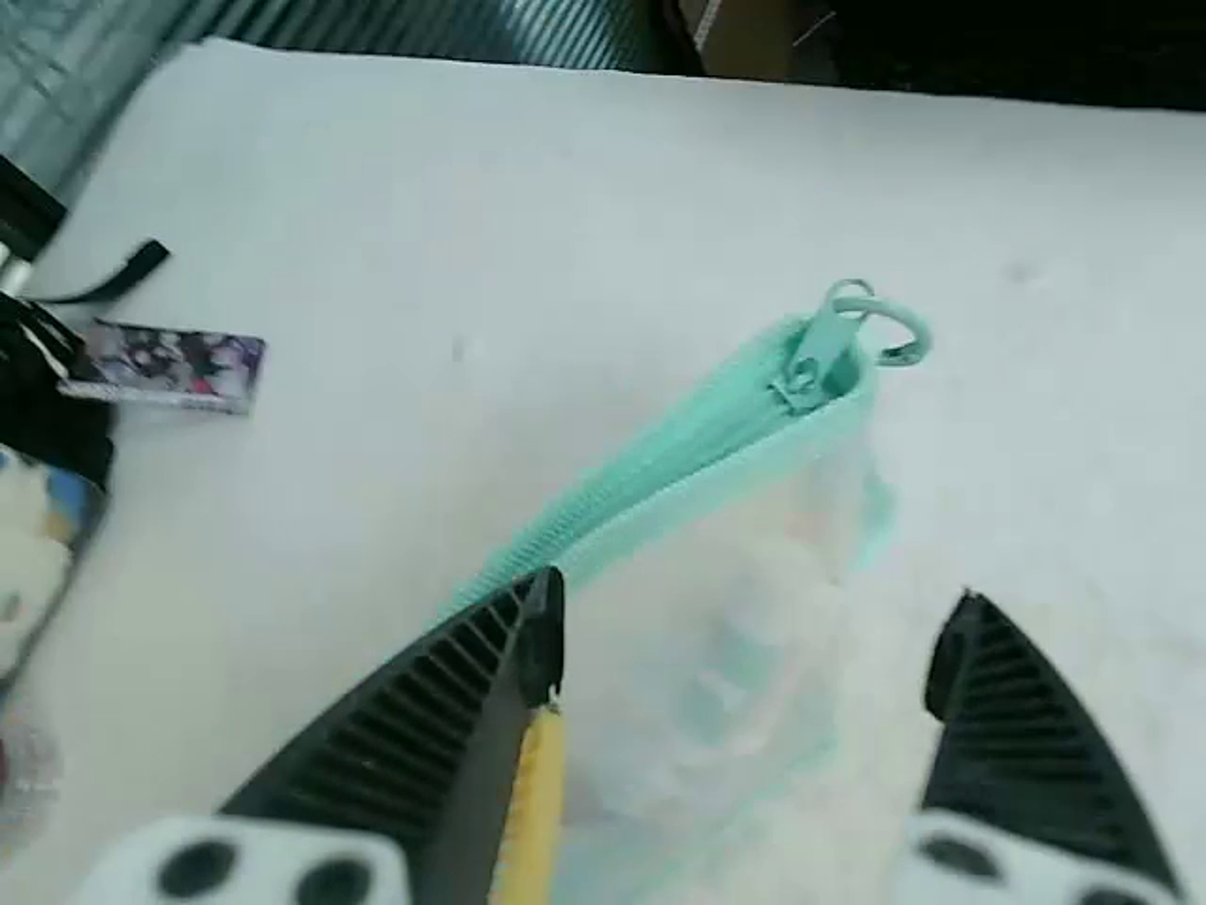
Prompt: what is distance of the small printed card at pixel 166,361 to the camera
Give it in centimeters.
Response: Roughly 49.9 cm.

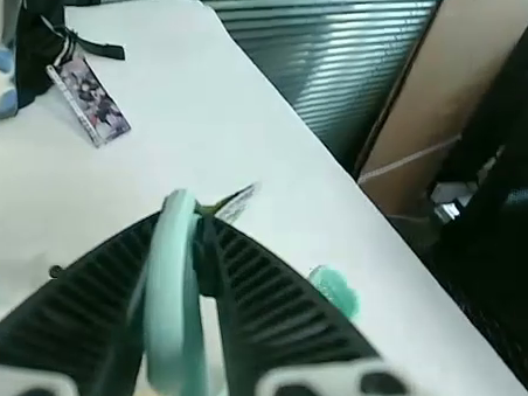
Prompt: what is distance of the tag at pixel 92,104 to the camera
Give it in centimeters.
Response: Roughly 55.9 cm.

